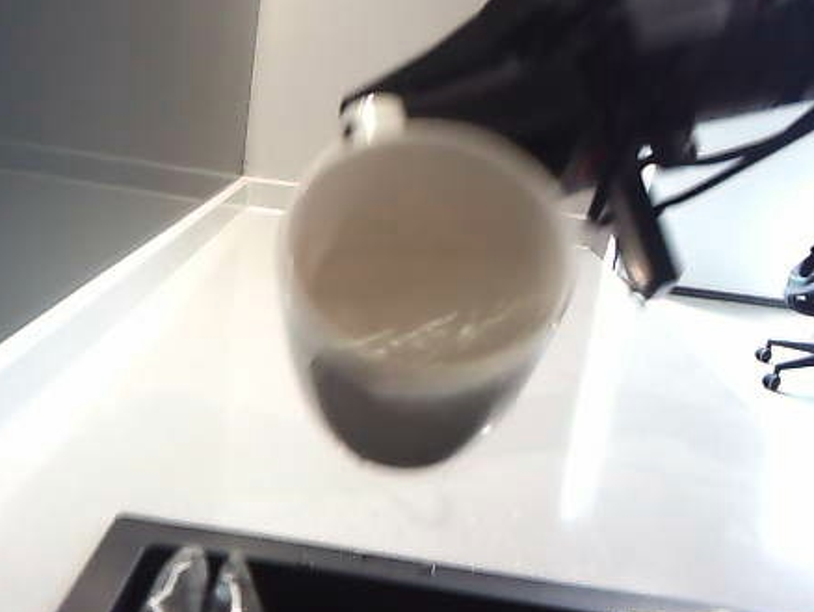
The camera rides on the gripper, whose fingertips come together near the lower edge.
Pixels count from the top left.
| the mug approach depth from fingertips | 17 cm. |
| the mug side-to-side offset from the fingertips | Right: 5 cm. |
